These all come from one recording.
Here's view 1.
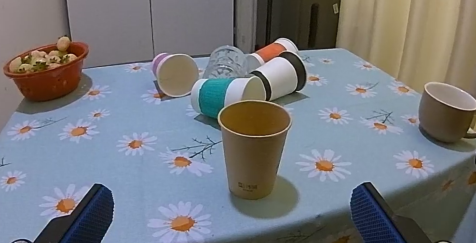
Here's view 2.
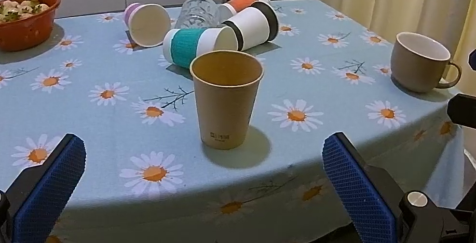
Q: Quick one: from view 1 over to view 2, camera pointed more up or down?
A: Down
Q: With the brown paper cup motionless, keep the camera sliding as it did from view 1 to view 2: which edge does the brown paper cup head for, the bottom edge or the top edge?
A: The top edge
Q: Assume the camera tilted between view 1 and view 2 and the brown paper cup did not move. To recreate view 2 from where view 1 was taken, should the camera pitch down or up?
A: Down
